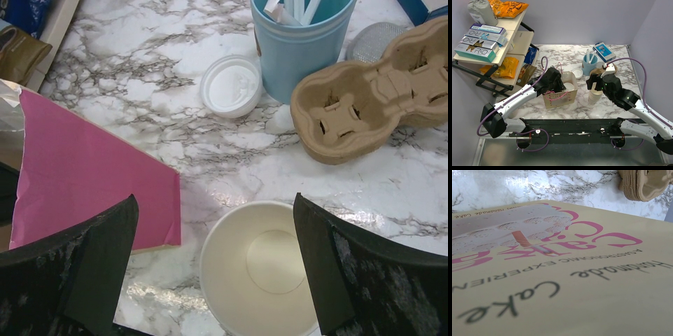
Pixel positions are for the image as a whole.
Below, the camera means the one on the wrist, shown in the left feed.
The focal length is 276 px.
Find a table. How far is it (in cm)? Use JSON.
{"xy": [140, 42], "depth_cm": 49.8}
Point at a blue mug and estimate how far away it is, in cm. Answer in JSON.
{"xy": [301, 42], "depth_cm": 27.9}
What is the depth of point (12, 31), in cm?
47.5
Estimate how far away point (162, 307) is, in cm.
37.4
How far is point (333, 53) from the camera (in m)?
0.314
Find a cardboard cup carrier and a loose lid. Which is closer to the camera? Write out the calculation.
Cardboard cup carrier: at (371, 84), depth ≈ 30.5 cm
Loose lid: at (231, 85), depth ≈ 41.0 cm
Compare the depths: 30.5 < 41.0
Closer to the camera: cardboard cup carrier
